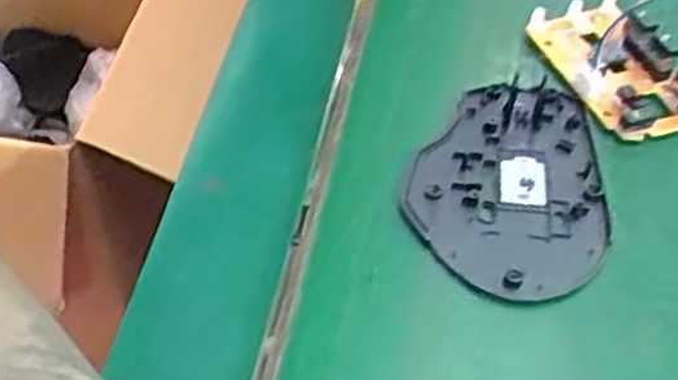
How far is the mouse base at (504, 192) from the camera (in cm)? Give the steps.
Opposite edges: (507, 82), (507, 303)
True span ≈ 8.6 cm
Span in the image = 303 - 82 = 221 px
Focal length ≈ 910 px
Depth = focal length * true span / span in the image = 910 * 8.6 / 221 = 35.4 cm
